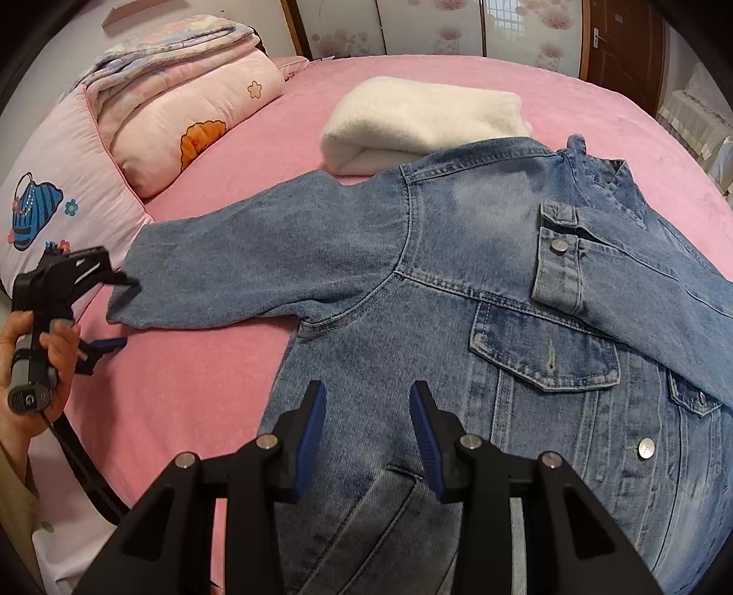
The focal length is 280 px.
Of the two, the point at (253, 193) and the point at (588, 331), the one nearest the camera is the point at (588, 331).
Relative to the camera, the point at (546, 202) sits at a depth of 23.8 cm.
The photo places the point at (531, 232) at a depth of 22.3 cm.
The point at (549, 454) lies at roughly 6.7 cm from the camera.
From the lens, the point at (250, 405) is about 18.4 cm away.
